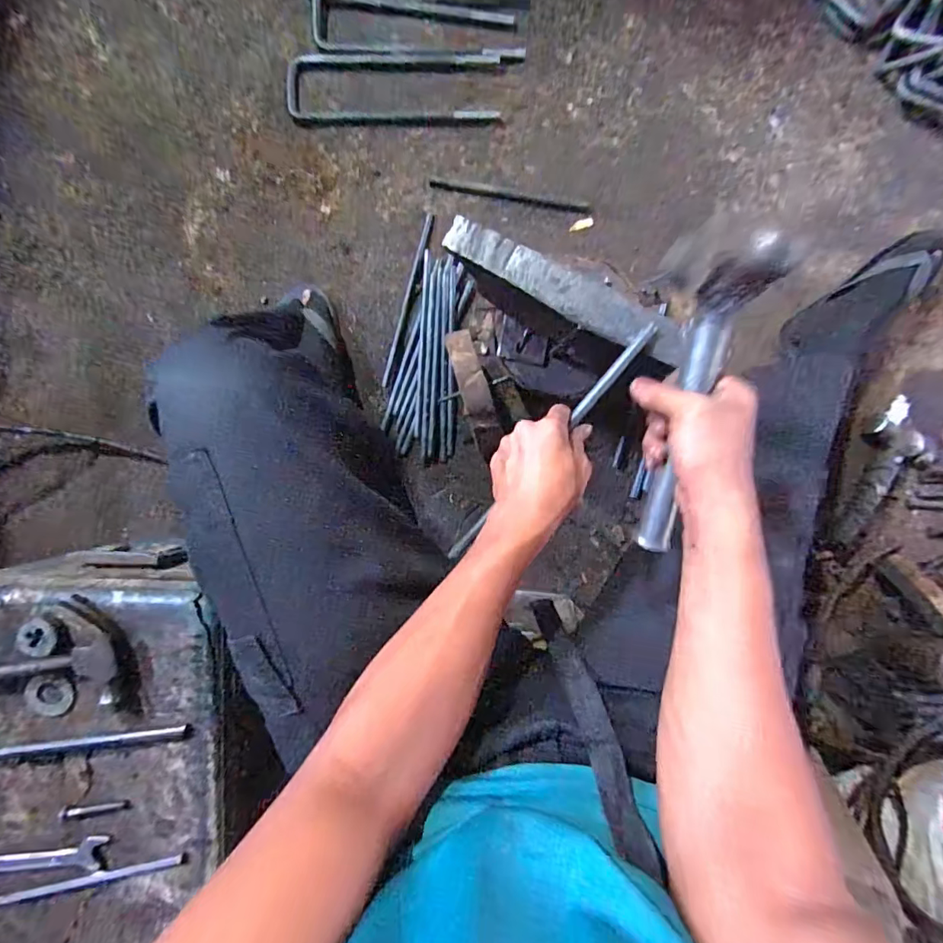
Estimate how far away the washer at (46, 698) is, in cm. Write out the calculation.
Edges: (23, 696), (76, 696)
Actual size ≈ 5.2 cm
Size in the image = 76 - 23 = 53 px
Focal length ≈ 500 px
Depth = focal length * actual size / size in the image = 500 * 5.2 / 53 = 49.1 cm
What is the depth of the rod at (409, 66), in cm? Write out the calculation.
Edges: (287, 112), (501, 112)
Actual size ≈ 36.7 cm
Size in the image = 501 - 287 = 214 px
Depth = focal length * actual size / size in the image = 500 * 36.7 / 214 = 85.7 cm
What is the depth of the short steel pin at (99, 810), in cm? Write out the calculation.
Edges: (58, 815), (130, 806)
Actual size ≈ 7.0 cm
Size in the image = sqrt((130 - 58)^2 + (815 - 806)^2) = 73 px
Depth = focal length * actual size / size in the image = 500 * 7.0 / 73 = 47.9 cm
